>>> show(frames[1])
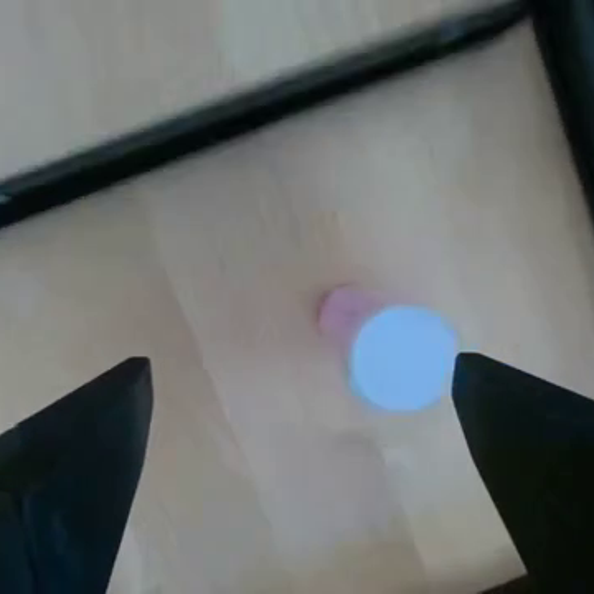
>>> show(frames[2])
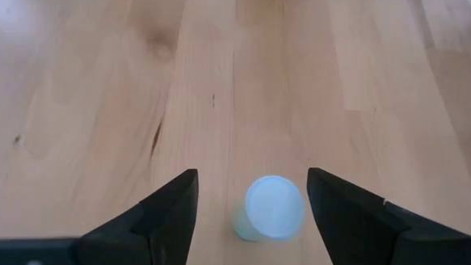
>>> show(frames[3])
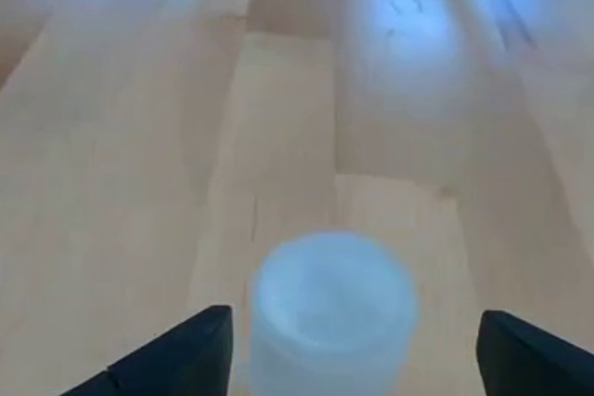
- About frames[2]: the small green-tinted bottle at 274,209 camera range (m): 0.114
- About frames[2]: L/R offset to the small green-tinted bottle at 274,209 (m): right 0.007
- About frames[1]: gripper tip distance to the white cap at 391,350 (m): 0.030
